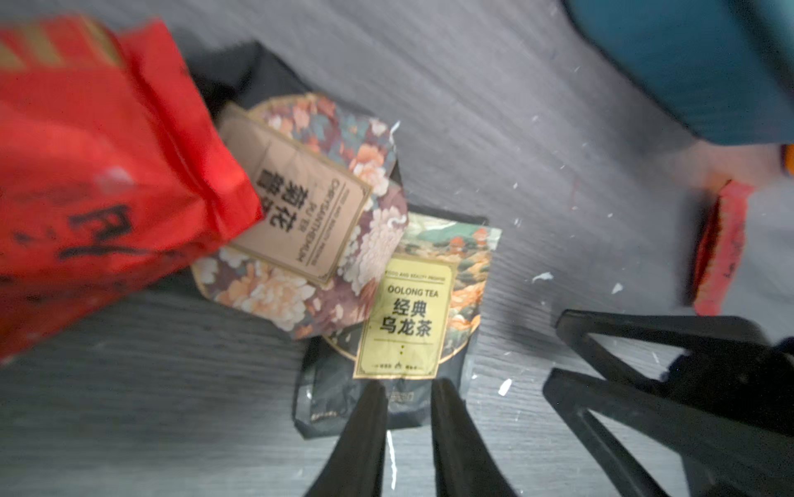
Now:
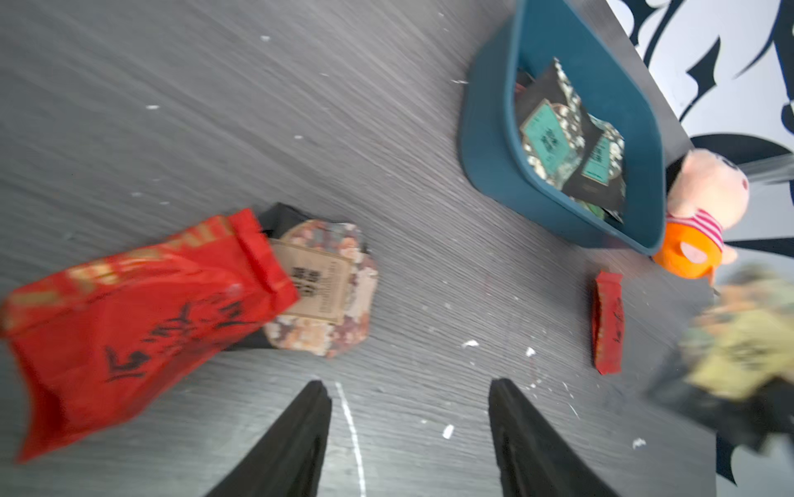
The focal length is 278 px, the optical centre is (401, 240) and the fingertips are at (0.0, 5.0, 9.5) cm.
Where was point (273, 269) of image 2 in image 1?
[216, 153]
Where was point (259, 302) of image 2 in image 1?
[173, 214]
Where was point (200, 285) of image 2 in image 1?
[26, 159]
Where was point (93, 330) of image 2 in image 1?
out of view
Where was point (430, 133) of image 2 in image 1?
out of view
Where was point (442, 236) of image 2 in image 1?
[516, 110]
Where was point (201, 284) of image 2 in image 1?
[29, 159]
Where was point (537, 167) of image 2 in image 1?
out of view
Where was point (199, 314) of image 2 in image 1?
[15, 222]
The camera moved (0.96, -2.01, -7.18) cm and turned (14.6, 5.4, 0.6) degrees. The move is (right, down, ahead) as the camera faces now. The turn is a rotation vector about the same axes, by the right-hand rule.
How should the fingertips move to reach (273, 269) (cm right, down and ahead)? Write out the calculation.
Match in image 1: (216, 153)
Lens distortion: small
Corrected for the turn = (216, 153) rotated by (-14.6, -5.4, -0.6) degrees = (185, 225)
Disparity in x = 185 - 273 = -88 px
Pixels from centre = 185 - 401 = -216 px
Depth = (focal length * move right - pixels from centre * move ahead) / disparity = (278 * 0.96 - (-216) * (-7.18)) / (-88) = (266.88 - 1550.88) / (-88) = -1284 / (-88) = 14.6 cm
Right of the camera = (x - centre x) * depth / focal length = (273 - 401) * 14.6 / 278 = -6.7 cm
Down from the camera = (y - centre y) * depth / focal length = (269 - 240) * 14.6 / 278 = 1.5 cm
Offset = (right, down, depth) - fingertips = (-6.7, 1.5, 14.6) - (0.0, 5.0, 9.5) = (-6.7, -3.5, 5.1) cm
Would closing now pinch that exact spot? no
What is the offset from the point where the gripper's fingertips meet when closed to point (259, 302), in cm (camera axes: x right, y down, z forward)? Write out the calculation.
Match in image 1: (173, 214)
Lens distortion: small
Corrected for the turn = (173, 214) rotated by (-14.6, -5.4, -0.6) degrees = (123, 289)
Disparity in x = 123 - 259 = -136 px
Pixels from centre = 123 - 401 = -278 px
Depth = (focal length * move right - pixels from centre * move ahead) / disparity = (278 * 0.96 - (-278) * (-7.18)) / (-136) = (266.88 - 1996.04) / (-136) = -1729.16 / (-136) = 12.7 cm
Right of the camera: about -6.5 cm
Down from the camera: about 2.6 cm
Offset = (right, down, depth) - fingertips = (-6.5, 2.6, 12.7) - (0.0, 5.0, 9.5) = (-6.5, -2.4, 3.2) cm
Would closing now pinch that exact spot? no
